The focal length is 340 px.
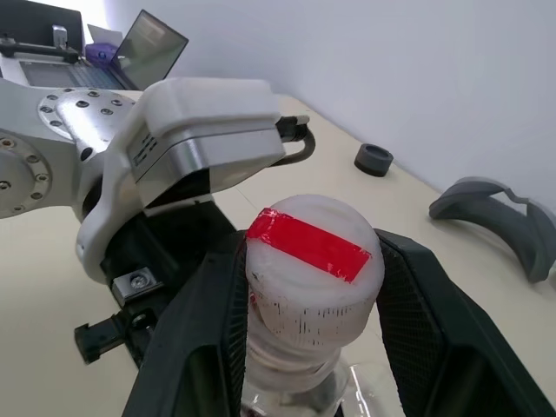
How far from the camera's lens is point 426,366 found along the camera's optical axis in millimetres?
63

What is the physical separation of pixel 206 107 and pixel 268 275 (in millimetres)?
47

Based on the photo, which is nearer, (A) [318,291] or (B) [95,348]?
(A) [318,291]

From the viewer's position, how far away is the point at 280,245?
84 millimetres

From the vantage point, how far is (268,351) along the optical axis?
95 millimetres

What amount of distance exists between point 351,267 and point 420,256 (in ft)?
0.05

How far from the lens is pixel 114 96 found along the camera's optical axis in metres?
0.18

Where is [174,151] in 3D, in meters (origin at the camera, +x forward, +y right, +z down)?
(0.089, -0.025, -0.015)

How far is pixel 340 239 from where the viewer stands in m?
0.08

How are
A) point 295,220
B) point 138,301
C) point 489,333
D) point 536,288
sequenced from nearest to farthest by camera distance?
point 489,333, point 295,220, point 138,301, point 536,288

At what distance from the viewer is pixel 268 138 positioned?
0.350 feet

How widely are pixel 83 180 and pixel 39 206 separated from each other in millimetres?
42

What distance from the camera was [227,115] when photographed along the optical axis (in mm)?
95

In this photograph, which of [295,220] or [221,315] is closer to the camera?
[221,315]

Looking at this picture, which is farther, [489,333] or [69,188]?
[69,188]

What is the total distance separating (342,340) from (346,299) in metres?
0.02

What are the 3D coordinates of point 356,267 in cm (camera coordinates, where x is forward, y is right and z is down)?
(8.0, 2.0, 1.3)

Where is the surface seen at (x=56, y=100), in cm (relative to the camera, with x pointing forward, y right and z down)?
(16.9, -10.7, -5.5)

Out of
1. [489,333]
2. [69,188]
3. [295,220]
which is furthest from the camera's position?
[69,188]

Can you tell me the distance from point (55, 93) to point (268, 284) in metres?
0.16

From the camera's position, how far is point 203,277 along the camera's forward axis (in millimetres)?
72

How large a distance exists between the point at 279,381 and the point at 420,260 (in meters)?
0.06

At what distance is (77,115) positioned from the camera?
163mm
